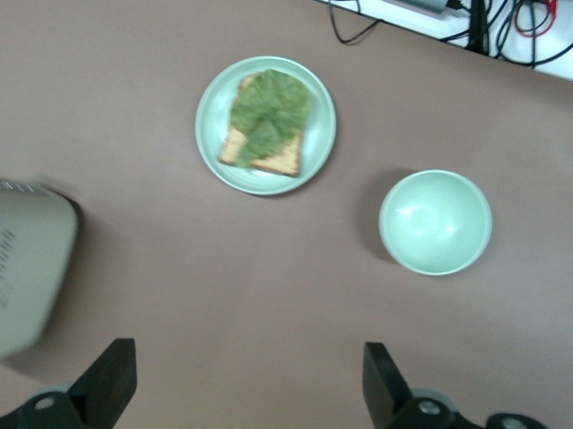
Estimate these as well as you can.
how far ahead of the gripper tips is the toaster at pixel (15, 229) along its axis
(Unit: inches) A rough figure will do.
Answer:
About 12 in.
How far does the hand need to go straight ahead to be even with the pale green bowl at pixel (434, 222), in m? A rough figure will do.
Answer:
About 0.37 m.
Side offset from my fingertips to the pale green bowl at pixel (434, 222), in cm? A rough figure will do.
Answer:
23 cm right.
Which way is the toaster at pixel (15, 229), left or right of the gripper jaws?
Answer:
Left.
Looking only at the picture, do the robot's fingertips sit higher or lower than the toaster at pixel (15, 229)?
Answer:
Lower.
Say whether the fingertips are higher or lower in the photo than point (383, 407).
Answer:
Higher.
